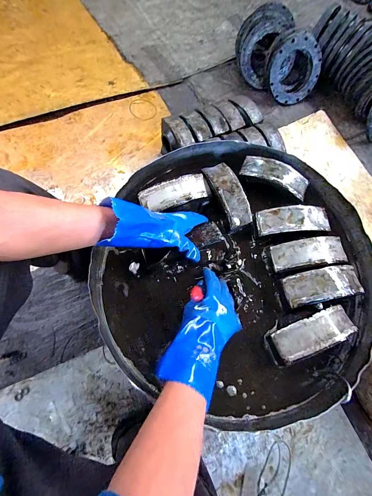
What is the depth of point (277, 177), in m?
0.547
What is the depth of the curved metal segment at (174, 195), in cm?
52.7
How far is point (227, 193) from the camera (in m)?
0.521
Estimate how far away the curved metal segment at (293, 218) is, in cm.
53.0
